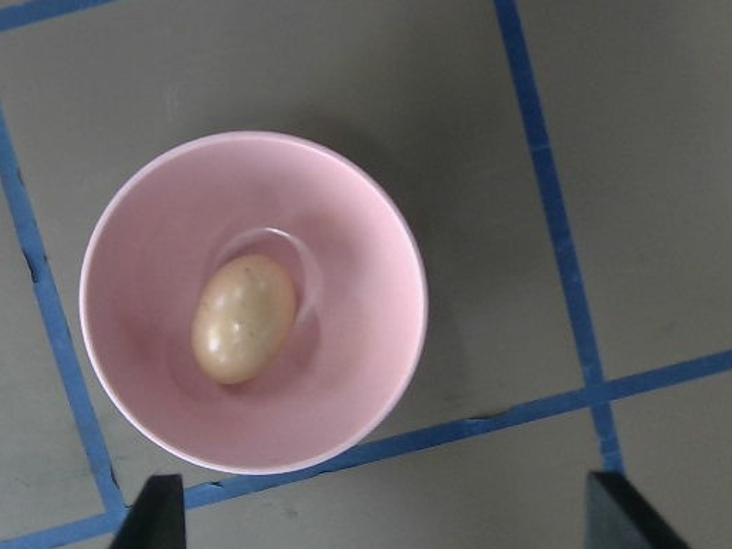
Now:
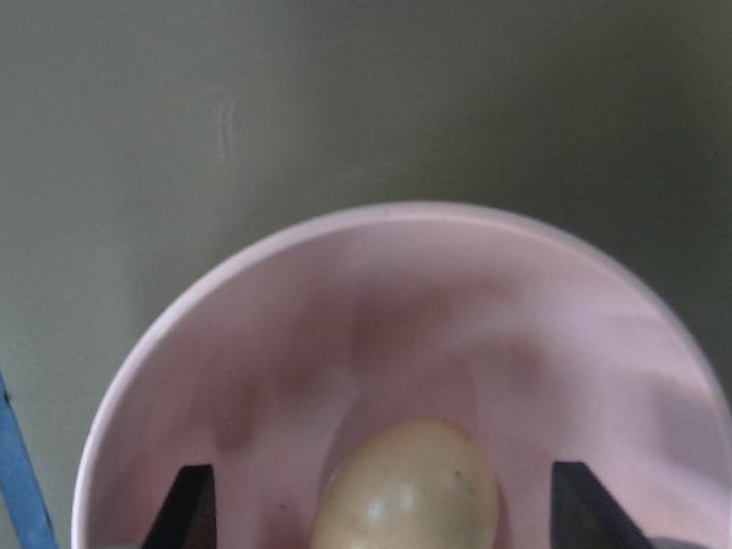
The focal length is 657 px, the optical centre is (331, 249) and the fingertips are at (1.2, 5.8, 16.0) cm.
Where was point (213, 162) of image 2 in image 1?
[167, 120]
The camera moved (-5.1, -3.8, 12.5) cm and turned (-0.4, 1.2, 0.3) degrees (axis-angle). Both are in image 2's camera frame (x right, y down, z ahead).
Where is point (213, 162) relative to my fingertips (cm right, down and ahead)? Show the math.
Match in image 1: (167, 120)
Lens distortion: small
Corrected for the turn = (167, 120) rotated by (0.4, -1.2, -0.3) degrees = (151, 115)
Parallax in x = 151 - 213 = -62 px
Pixels from centre = 151 - 331 = -180 px
Depth = (focal length × move right - pixels from centre × move ahead) / parallax = (657 × (-5.1) - (-180) × 12.5) / (-62) = (-3350.7 - (-2250)) / (-62) = -1100.7 / (-62) = 17.8 cm
Right of the camera = (x - centre x) × depth / focal length = (213 - 331) × 17.8 / 657 = -3.2 cm
Down from the camera = (y - centre y) × depth / focal length = (162 - 249) × 17.8 / 657 = -2.4 cm
Offset = (right, down, depth) - fingertips = (-3.2, -2.4, 17.8) - (1.2, 5.8, 16.0) = (-4.4, -8.2, 1.8) cm
Would the fingertips close on that exact spot? no
